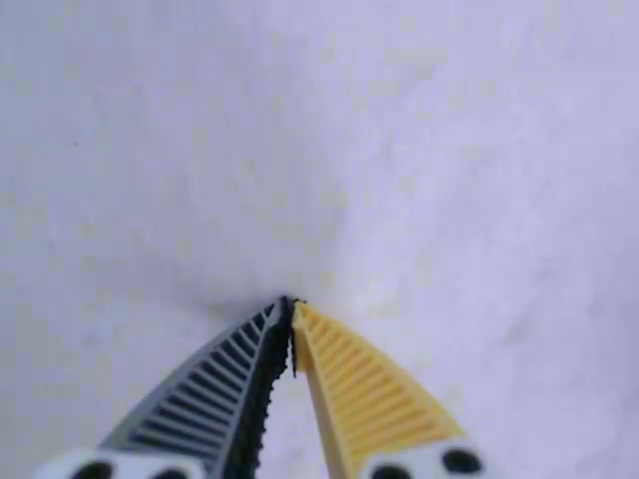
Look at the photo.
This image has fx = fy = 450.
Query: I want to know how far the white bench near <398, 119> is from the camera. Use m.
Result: 0.115
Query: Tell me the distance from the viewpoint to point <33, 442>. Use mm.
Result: 131
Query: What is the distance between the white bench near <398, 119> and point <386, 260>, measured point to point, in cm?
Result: 3.7
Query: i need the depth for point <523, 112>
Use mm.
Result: 117
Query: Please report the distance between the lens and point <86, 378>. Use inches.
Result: 5.0
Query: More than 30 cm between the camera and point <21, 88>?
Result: No
